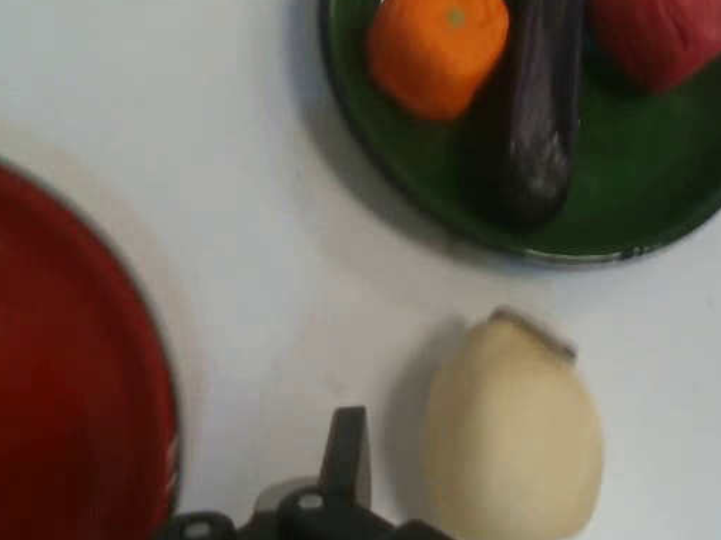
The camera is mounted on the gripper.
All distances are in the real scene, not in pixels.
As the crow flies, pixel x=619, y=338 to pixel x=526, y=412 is 10.0 cm.
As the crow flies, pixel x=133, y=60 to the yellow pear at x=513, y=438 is 23.3 cm.
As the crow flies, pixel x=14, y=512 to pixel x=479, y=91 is 26.7 cm.
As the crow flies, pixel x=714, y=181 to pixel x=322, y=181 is 18.4 cm.
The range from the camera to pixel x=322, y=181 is 39.4 cm.
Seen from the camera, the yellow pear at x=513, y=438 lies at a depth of 32.2 cm.
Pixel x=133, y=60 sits 39.1 cm from the camera.
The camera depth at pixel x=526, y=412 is 32.6 cm.
